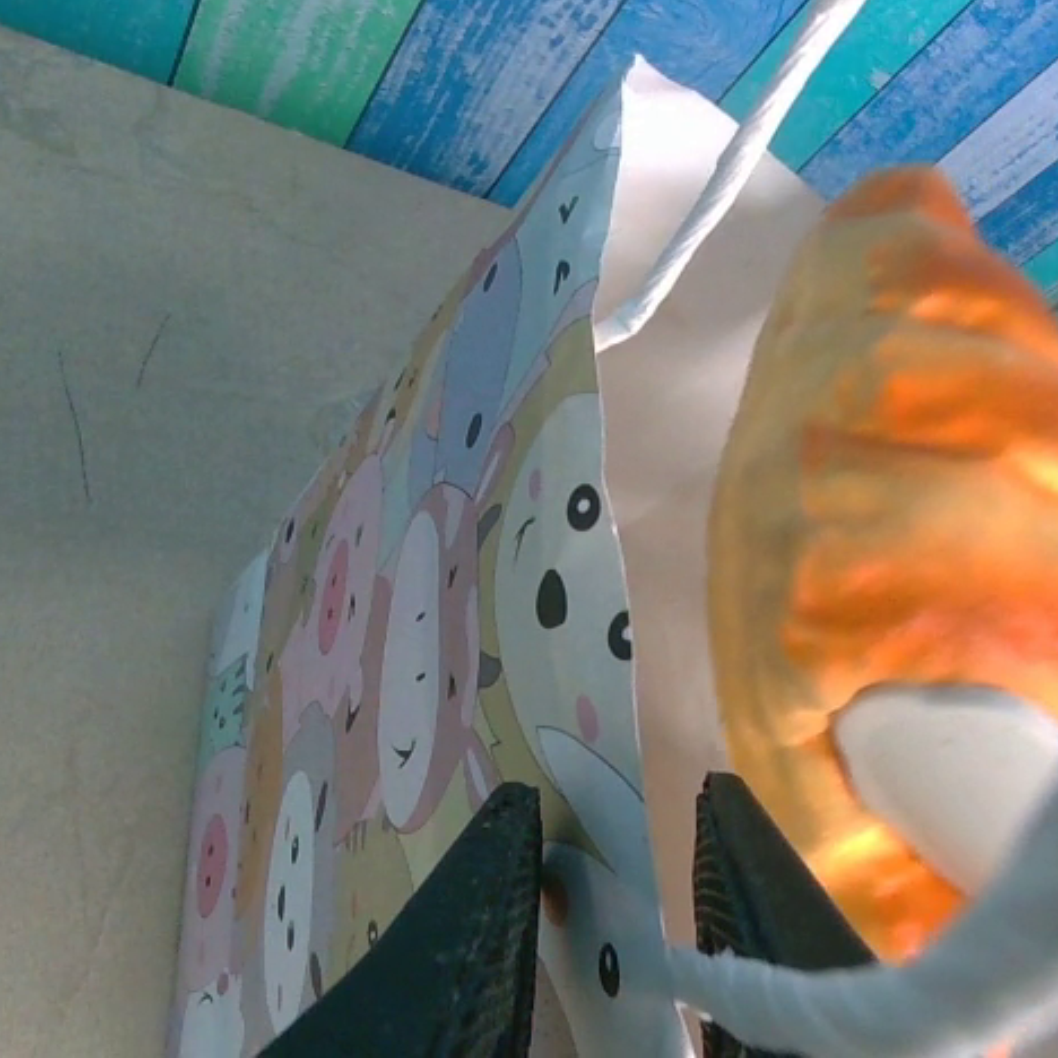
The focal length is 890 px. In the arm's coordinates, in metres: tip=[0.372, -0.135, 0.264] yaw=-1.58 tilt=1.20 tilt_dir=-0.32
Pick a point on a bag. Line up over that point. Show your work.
Bag: pixel (430, 640)
Spot straight below the gripper: (618, 822)
Offset right in the image ~ -0.006 m
Offset up in the image ~ 0.037 m
Image right, in the arm's axes = (cos(yaw), sin(yaw)) = (cos(-1.58), sin(-1.58)) = (-0.009, -1.000)
Image up, in the arm's axes = (-sin(yaw), cos(yaw)) = (1.000, -0.009)
Move = offset right * image right + offset up * image up = -0.006 * (-0.009, -1.000) + 0.037 * (1.000, -0.009) = (0.037, 0.006) m
Target = tip + move = (0.372, -0.135) + (0.037, 0.006) = (0.409, -0.129) m
Length of the move = sqrt(0.037**2 + 0.006**2) = 0.037 m
Lined up already (within 0.02 m)? 0.037 >= 0.02, so no
